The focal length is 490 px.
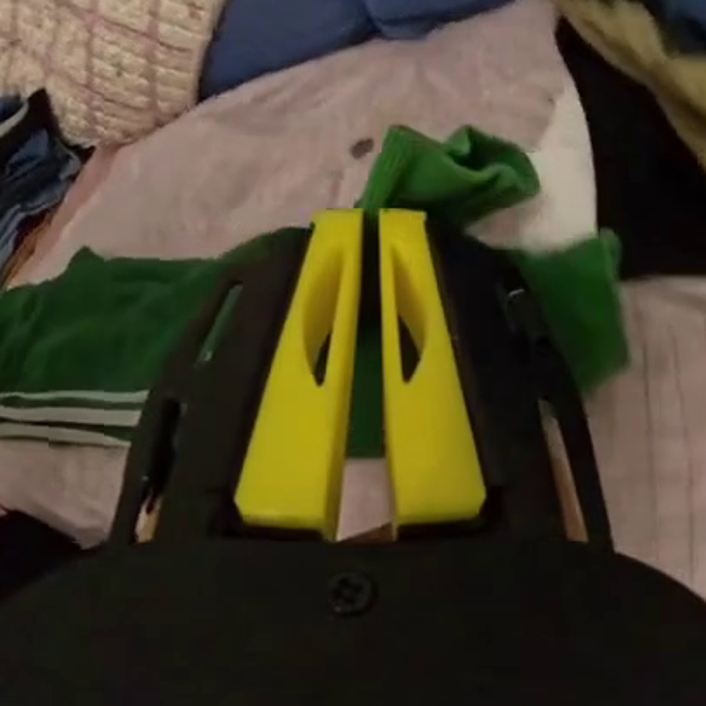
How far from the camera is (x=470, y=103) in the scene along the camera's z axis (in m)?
0.534

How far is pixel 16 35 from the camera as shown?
100.2 centimetres

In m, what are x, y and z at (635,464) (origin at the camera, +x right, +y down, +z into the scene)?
(0.169, 0.076, 0.268)

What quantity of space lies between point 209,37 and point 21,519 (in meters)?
0.893

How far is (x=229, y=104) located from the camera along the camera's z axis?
89.4 cm

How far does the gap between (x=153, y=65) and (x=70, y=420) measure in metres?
0.794

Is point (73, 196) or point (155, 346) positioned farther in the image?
point (73, 196)

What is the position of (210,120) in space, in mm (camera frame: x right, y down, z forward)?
(-307, -467, 904)

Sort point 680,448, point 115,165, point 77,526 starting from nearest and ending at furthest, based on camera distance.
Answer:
point 680,448 < point 77,526 < point 115,165

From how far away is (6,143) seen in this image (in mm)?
974

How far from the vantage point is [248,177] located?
2.268ft

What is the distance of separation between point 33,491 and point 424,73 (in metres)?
0.790

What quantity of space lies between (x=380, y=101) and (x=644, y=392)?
0.561m

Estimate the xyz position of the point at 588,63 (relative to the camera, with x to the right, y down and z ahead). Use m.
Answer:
(0.258, -0.301, 0.417)

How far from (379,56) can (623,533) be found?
0.800m

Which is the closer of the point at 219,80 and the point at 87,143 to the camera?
the point at 219,80

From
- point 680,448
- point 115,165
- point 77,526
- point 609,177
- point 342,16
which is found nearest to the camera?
point 680,448

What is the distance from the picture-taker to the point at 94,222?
3.036ft

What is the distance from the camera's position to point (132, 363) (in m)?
0.531

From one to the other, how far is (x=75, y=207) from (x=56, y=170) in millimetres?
169

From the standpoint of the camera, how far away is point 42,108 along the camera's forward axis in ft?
3.459

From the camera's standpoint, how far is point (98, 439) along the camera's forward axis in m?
0.493

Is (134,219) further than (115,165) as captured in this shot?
No
